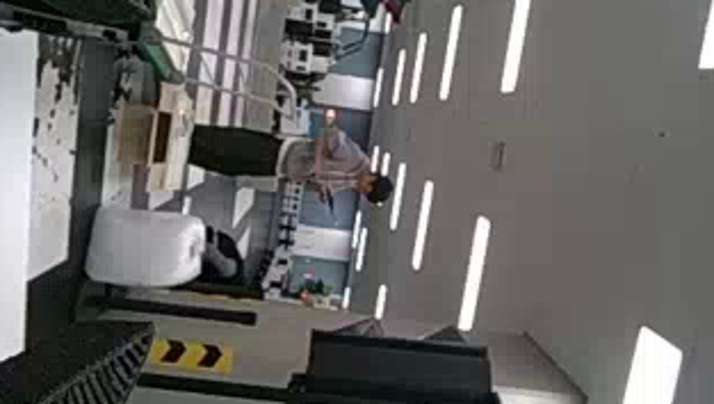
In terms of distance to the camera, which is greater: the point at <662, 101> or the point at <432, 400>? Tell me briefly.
The point at <662, 101>, I'd say.
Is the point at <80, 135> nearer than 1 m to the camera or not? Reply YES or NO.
NO
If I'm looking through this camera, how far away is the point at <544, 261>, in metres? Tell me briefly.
Depth: 3.43 m.
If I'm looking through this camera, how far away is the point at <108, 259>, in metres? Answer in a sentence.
Its depth is about 2.42 m.
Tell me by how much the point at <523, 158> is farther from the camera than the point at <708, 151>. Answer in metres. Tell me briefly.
1.89 m behind.
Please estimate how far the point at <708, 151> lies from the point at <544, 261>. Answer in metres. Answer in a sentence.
It's about 1.49 m.
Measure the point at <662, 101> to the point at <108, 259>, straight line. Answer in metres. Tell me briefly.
Looks like 2.83 m.
